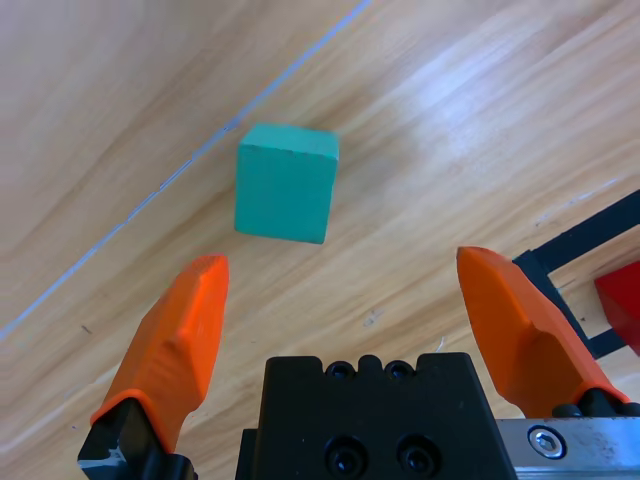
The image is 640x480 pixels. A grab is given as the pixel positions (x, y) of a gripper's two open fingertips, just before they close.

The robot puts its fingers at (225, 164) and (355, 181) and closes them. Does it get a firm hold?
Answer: Yes

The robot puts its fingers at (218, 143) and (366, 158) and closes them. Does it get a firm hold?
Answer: Yes

